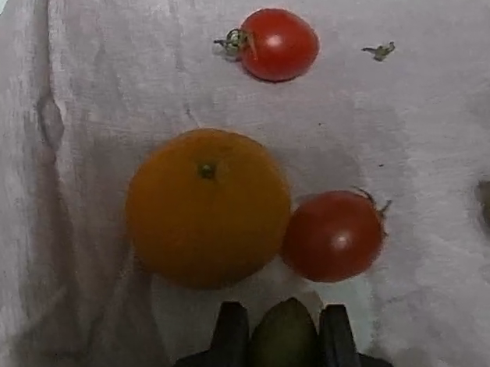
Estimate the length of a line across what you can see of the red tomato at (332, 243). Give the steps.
Real size: about 2.7 cm
Edge pixels: (323, 283), (345, 190)
Size in pixels = sqrt((345 - 323)^2 + (283 - 190)^2) = 96 px
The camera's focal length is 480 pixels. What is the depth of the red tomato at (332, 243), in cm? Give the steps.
Depth = focal length * real size / size in pixels = 480 * 2.7 / 96 = 13.5 cm
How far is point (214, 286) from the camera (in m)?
0.121
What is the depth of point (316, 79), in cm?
18.3
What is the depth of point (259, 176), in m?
0.118
